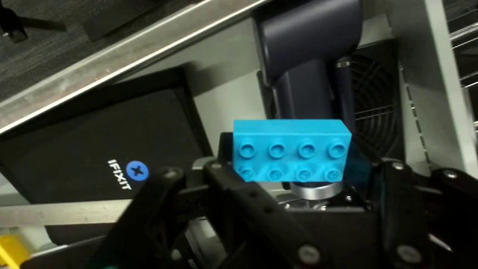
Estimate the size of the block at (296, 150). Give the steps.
Real size ~ 6.2 cm
Edge pixels: (233, 150), (347, 150)
Apparent size = 347 - 233 = 114 px
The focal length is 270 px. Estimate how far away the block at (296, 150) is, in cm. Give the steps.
Depth = focal length * real size / apparent size = 270 * 6.2 / 114 = 14.7 cm
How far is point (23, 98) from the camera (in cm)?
20.5
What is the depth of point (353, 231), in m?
0.086
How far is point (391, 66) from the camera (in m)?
0.246
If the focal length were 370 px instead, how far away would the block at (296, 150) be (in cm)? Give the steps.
Depth = focal length * real size / apparent size = 370 * 6.2 / 114 = 20.1 cm
